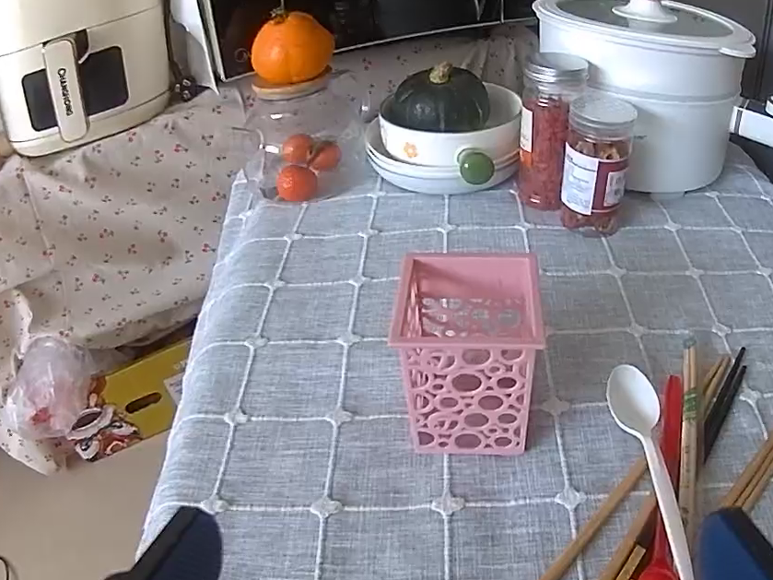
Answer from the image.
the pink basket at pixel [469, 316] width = 6.8 cm
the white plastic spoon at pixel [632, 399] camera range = 36.2 cm
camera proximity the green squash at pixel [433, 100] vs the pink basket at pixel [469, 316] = the pink basket
